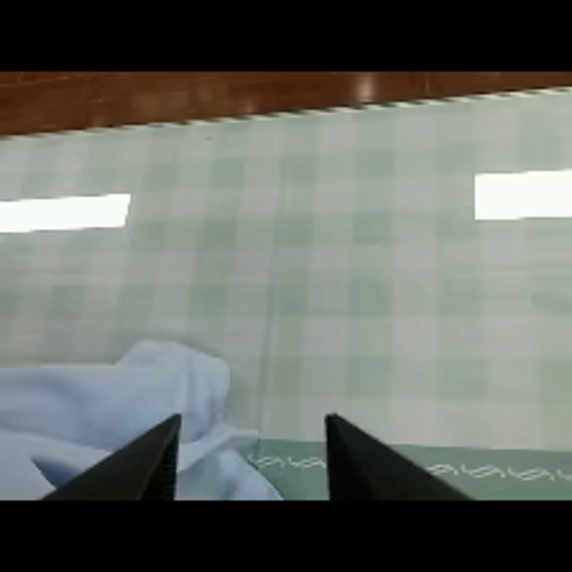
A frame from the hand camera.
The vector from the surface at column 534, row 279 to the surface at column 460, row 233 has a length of 7.8cm.
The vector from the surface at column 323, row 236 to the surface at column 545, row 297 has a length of 21.0cm.
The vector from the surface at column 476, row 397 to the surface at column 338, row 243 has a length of 19.6cm.
